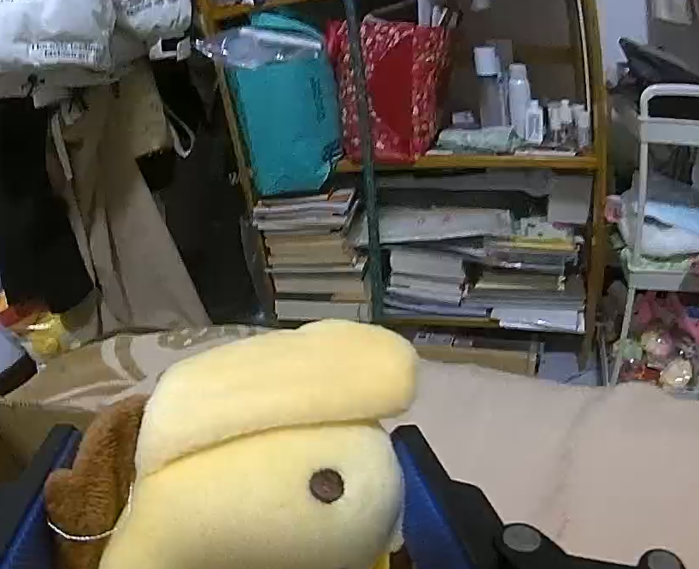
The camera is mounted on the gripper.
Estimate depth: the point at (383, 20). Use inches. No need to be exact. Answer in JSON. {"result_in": 32}
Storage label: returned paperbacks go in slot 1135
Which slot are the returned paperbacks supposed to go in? They go in slot 1135.
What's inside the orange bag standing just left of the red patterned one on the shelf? That bag is teal, not orange.
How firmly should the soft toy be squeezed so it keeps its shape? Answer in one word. Gently
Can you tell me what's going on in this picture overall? A pale yellow plush toy sits between the blue-lined jaws of a gripper, above a beige cloth-covered surface. Behind it is a cluttered wooden shelf with stacks of books and papers, bags and some bottles. Clothes hang on the left, and a white cart stands on the right.
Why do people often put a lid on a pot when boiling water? A lid traps heat, so the water boils faster.
